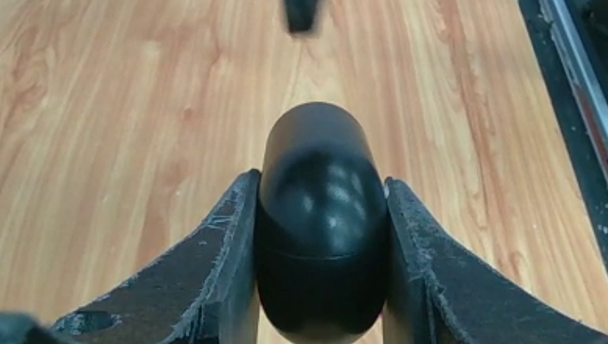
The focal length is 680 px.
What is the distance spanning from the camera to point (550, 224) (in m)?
0.424

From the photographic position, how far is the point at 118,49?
1.540 feet

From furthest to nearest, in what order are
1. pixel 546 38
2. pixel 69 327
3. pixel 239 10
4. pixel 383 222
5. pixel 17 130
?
pixel 546 38, pixel 239 10, pixel 17 130, pixel 383 222, pixel 69 327

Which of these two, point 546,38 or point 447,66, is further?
point 546,38

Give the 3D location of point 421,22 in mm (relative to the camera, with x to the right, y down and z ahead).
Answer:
(96, -122, 539)

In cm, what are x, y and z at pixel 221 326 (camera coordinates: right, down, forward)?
(-0.9, 1.7, 7.8)

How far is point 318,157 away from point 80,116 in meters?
0.336

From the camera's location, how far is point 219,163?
16.46 inches

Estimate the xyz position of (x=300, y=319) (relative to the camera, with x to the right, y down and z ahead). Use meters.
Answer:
(0.000, 0.025, 0.116)

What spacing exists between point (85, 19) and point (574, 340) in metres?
0.473

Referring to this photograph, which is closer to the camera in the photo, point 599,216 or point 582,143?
point 599,216

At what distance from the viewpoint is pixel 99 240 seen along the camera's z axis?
0.373 m

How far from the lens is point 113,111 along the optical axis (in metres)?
0.432

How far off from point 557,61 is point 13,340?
1.826 ft

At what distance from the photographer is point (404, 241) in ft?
0.342

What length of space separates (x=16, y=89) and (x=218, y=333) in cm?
40.4

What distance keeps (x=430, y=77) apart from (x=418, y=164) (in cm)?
9.0

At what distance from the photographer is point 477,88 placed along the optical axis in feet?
1.631

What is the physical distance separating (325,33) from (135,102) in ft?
0.516

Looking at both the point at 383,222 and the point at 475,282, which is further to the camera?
the point at 383,222

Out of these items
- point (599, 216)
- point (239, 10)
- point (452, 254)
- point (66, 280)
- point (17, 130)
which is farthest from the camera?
point (239, 10)

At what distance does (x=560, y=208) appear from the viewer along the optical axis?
43.2 cm

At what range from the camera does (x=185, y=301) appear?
0.268 ft
